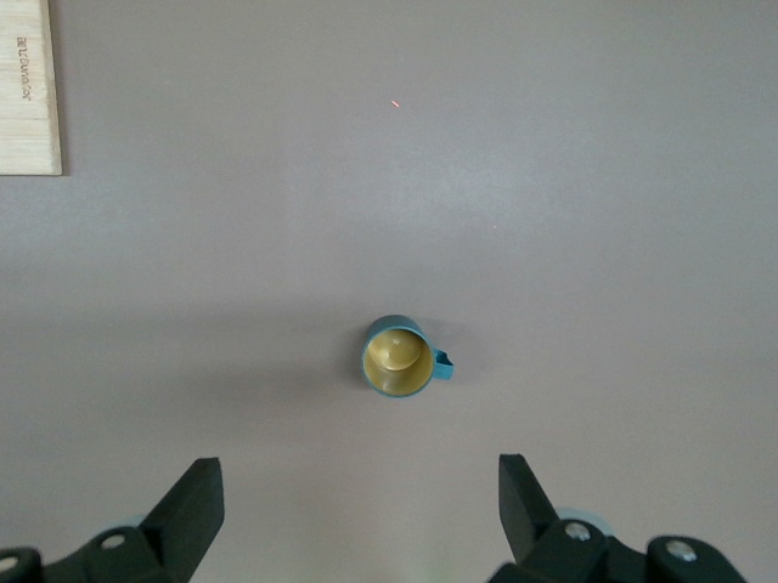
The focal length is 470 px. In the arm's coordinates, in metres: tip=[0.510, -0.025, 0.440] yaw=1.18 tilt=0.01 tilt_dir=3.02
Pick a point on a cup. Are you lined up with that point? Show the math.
Cup: at (396, 360)
Where the gripper would land: (381, 304)
Error right in the picture ≈ 0.019 m
Error up in the picture ≈ -0.070 m
Picture right, in the arm's axes = (cos(yaw), sin(yaw)) = (cos(1.18), sin(1.18)) = (0.381, 0.925)
Picture up, in the arm's axes = (-sin(yaw), cos(yaw)) = (-0.925, 0.381)
Move = error right * picture right + error up * picture up = 0.019 * (0.381, 0.925) + (-0.070) * (-0.925, 0.381) = (0.072, -0.009) m
Goal = tip + move = (0.510, -0.025) + (0.072, -0.009) = (0.582, -0.034) m
Distance to move = sqrt(0.072^2 + (-0.009)^2) = 0.073 m
Lined up (within 0.02 m)? 0.073 >= 0.02, so no
